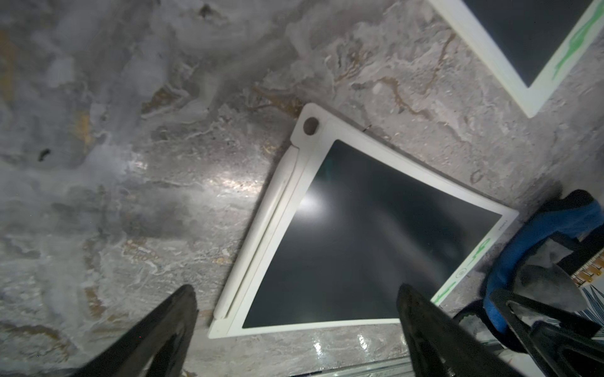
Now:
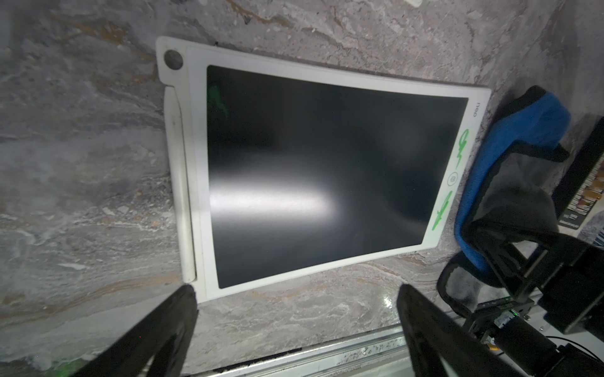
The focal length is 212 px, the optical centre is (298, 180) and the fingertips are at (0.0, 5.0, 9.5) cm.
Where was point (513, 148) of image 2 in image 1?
[552, 236]
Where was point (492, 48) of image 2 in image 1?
[563, 153]
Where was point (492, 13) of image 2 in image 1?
[575, 127]
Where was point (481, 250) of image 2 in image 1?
[503, 311]
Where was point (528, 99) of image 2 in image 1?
[575, 200]
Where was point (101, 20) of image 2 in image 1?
[291, 95]
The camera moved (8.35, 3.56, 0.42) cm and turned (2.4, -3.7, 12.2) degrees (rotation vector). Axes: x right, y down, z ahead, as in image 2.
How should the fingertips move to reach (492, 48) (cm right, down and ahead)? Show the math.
Same point in image 1: (563, 153)
Lens distortion: small
Without the rotation = (563, 153) rotated by (-2.4, 3.7, -12.2) degrees = (586, 99)
Disparity in x = 586 − 492 = 94 px
Pixels from centre = 586 − 298 = 288 px
Depth = (focal length × move right − pixels from centre × move ahead) ÷ disparity = (212 × 8.35 − 288 × 0.42) ÷ 94 = (1770.2 − 120.96) ÷ 94 = 1649.24 ÷ 94 = 17.5 cm
Right of the camera ≈ 16.1 cm
Down from the camera ≈ -10.2 cm
Offset = (right, down, depth) − fingertips = (16.1, -10.2, 17.5) − (0.0, 5.0, 9.5) = (16.1, -15.2, 8.0) cm
Between the fingers? no
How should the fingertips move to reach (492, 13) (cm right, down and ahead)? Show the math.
Same point in image 1: (575, 127)
Lens distortion: small
Without the rotation = (575, 127) rotated by (-2.4, 3.7, -12.2) degrees = (592, 69)
Disparity in x = 592 − 492 = 100 px
Pixels from centre = 592 − 298 = 294 px
Depth = (focal length × move right − pixels from centre × move ahead) ÷ disparity = (212 × 8.35 − 294 × 0.42) ÷ 100 = (1770.2 − 123.48) ÷ 100 = 1646.72 ÷ 100 = 16.5 cm
Right of the camera ≈ 15.2 cm
Down from the camera ≈ -12.2 cm
Offset = (right, down, depth) − fingertips = (15.2, -12.2, 16.5) − (0.0, 5.0, 9.5) = (15.2, -17.2, 7.0) cm
Between the fingers? no
